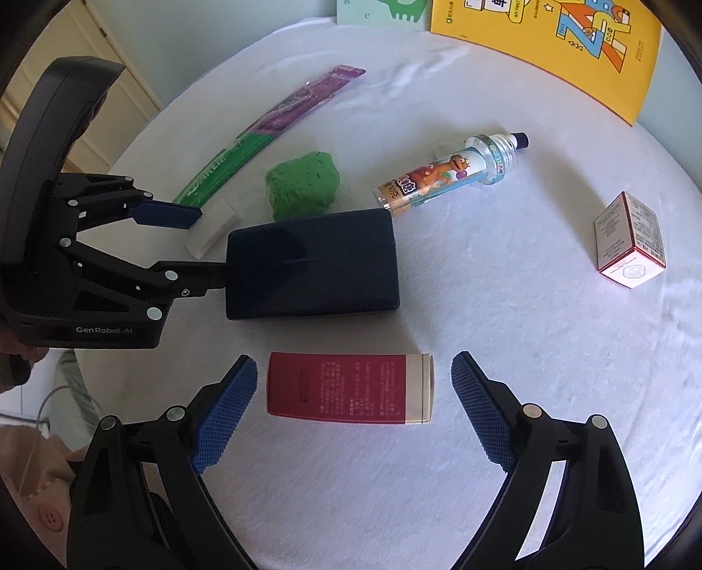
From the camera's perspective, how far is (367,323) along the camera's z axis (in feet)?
0.448

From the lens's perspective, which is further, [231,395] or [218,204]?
[218,204]

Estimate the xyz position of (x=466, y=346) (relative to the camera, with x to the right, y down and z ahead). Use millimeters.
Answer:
(56, 30, 125)

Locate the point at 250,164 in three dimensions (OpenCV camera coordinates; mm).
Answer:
(-85, -100, 192)

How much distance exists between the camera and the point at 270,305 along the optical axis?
0.126 meters

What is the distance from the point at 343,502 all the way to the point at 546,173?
0.249m

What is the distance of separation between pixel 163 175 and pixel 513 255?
0.323 meters

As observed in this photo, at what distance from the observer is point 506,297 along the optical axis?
5.08 inches

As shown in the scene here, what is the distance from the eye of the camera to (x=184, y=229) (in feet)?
0.598

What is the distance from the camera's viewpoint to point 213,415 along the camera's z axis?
0.071 metres

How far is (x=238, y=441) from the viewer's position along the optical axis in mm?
125

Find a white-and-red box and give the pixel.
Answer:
[630,241]

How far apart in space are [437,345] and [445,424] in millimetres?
40

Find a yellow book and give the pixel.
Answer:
[561,48]

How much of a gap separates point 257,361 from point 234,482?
0.080m

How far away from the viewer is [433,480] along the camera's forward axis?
105 millimetres

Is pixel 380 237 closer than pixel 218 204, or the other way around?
pixel 380 237

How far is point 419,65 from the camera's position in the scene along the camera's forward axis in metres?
0.214

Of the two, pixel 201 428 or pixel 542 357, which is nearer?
pixel 201 428
